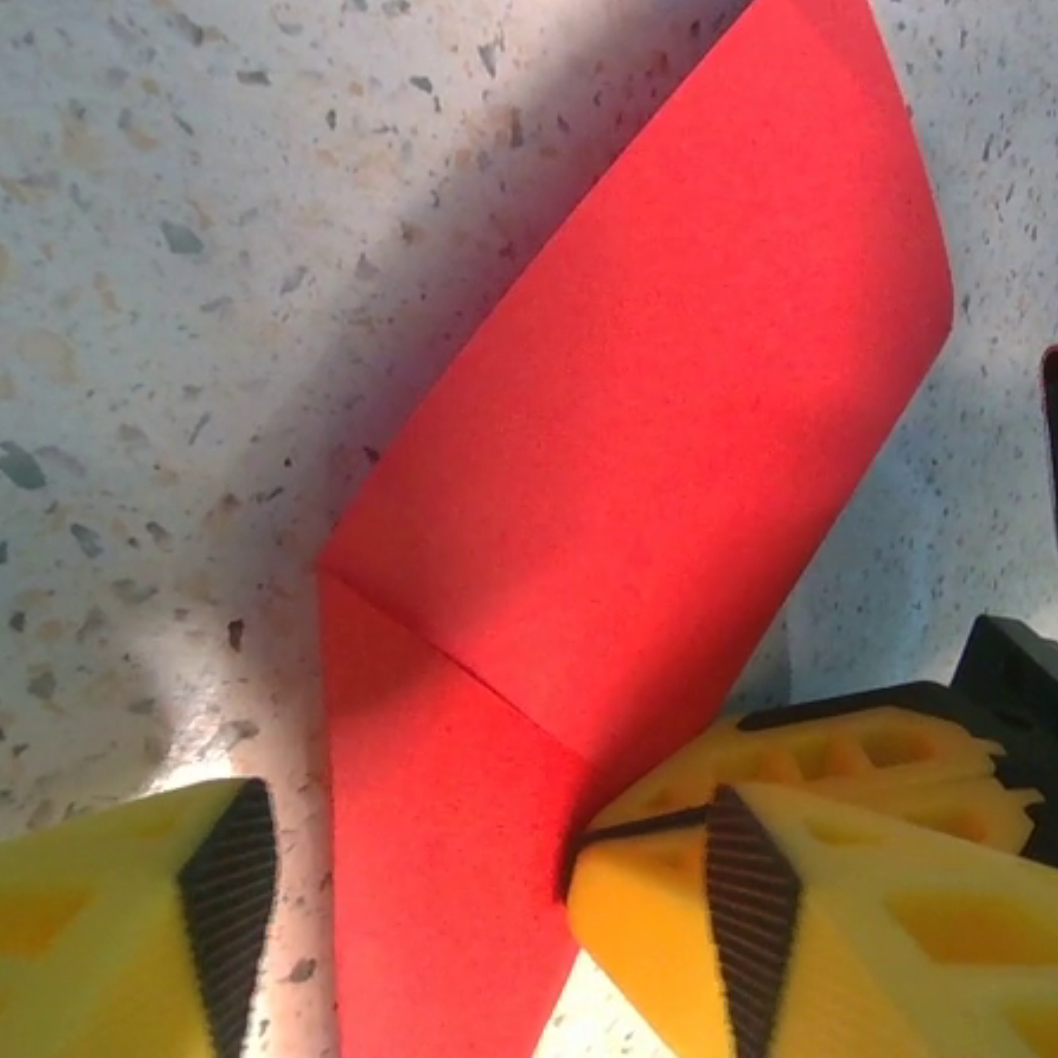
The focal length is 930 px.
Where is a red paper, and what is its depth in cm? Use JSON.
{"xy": [589, 523], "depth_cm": 12.8}
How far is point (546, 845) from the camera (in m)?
0.14
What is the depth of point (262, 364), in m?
0.10
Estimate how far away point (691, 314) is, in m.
0.13
